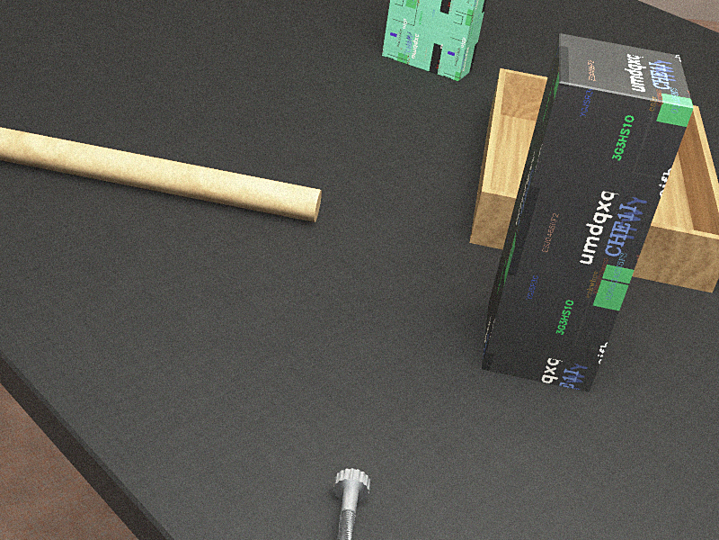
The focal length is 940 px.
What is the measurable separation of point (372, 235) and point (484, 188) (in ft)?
0.30

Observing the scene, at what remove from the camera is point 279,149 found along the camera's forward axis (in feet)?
2.63

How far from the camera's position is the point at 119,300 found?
615 mm

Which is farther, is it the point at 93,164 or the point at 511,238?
the point at 93,164

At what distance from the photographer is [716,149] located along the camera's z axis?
907mm

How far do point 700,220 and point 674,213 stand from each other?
3.4 cm

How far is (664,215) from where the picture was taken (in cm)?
78.6

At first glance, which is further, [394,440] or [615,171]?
[394,440]

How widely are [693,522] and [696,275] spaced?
234 millimetres

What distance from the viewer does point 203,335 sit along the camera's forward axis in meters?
0.60

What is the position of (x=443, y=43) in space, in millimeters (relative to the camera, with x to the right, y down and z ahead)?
(84, -227, 946)

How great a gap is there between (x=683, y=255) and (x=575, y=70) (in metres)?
0.25

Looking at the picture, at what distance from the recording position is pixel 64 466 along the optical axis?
1.60 meters

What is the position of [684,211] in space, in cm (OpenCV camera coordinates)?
(27.4, -4.9, 79.6)

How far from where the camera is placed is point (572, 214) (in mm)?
529

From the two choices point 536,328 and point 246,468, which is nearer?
point 246,468

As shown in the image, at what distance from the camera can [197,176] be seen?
2.314 feet
